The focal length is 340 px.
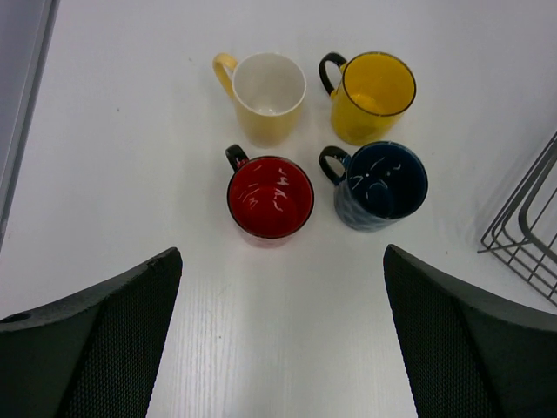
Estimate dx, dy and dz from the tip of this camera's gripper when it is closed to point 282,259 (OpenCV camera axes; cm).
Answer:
(0.0, 4.1, 26.6)

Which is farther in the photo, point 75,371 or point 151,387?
point 151,387

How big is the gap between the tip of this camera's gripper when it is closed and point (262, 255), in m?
0.269

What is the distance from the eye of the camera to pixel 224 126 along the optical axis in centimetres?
45.6

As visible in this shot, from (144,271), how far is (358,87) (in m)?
0.406

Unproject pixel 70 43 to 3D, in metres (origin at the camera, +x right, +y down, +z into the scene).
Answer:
(-0.299, -0.235, 0.475)

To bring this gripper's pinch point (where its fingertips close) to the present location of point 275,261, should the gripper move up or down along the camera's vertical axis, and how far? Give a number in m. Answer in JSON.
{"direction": "down", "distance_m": 0.043}

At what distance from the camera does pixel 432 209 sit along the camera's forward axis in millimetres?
447

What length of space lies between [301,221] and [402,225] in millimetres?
160

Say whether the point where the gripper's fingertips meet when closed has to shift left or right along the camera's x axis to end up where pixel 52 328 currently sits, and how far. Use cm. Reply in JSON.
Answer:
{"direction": "left", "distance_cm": 4.5}

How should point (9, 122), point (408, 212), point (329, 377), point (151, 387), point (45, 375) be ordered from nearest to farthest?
point (45, 375) → point (151, 387) → point (408, 212) → point (329, 377) → point (9, 122)

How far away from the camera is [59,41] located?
18.67 inches

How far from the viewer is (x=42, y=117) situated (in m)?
0.441

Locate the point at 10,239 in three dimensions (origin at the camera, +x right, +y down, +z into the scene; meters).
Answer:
(-0.321, 0.034, 0.397)

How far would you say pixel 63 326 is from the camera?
7.1cm

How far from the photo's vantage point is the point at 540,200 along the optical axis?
18.15 inches

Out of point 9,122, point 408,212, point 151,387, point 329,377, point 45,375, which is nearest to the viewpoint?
point 45,375

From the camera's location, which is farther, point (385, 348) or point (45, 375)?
point (385, 348)

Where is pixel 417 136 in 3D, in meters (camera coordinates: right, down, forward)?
(0.187, -0.104, 0.475)

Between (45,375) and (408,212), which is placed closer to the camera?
(45,375)

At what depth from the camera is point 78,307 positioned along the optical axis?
8.3 cm

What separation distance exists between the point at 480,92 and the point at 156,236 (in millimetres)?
502

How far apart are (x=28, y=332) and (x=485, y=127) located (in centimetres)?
56.1

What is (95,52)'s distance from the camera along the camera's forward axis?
0.474 metres

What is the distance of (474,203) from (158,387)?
0.450 m

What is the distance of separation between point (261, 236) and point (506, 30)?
1.748 feet

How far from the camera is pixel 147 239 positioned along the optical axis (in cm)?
40.9
